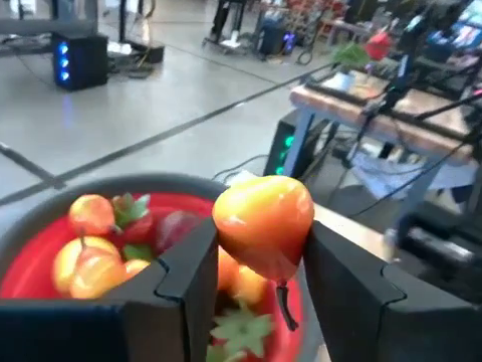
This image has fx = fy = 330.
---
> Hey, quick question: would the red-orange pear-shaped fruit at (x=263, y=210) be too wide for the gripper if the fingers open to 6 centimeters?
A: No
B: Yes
A
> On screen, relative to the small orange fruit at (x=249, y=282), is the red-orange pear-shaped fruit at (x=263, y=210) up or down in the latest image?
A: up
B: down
A
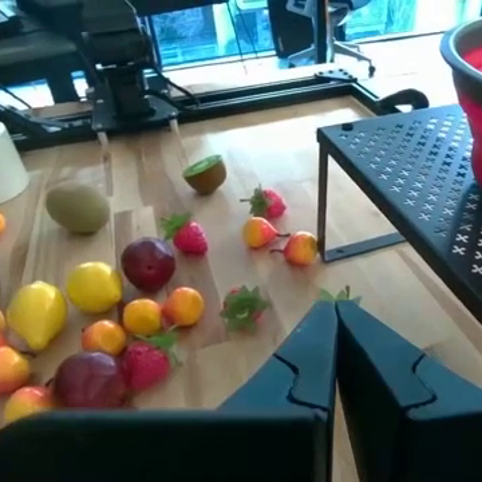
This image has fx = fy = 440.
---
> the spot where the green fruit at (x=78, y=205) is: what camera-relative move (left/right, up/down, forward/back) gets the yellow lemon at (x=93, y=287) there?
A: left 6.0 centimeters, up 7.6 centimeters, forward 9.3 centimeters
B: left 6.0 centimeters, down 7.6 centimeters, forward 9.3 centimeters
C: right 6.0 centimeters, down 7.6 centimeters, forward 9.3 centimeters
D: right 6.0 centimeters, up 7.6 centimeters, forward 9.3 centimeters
A
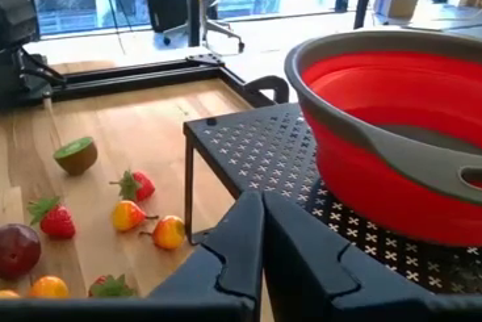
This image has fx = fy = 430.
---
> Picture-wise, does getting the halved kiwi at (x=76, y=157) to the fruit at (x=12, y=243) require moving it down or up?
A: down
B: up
A
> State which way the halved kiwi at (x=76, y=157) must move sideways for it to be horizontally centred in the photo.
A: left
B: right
B
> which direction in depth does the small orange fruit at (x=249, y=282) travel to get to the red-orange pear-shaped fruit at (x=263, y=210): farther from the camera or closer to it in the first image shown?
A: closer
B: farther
A
